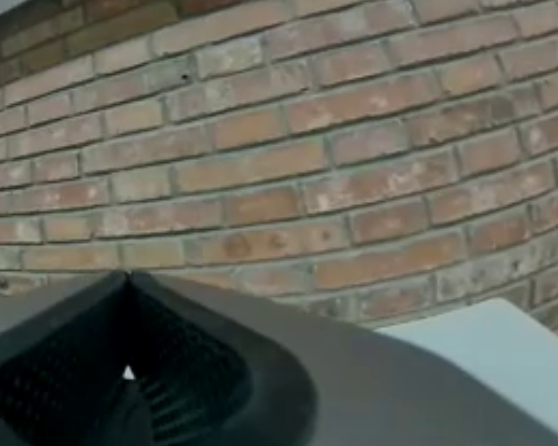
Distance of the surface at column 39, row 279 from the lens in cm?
Somewhere near 53.5 cm.
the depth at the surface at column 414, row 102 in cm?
The depth is 48.2 cm.
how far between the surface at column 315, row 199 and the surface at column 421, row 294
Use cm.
Around 21.7 cm, point to point.
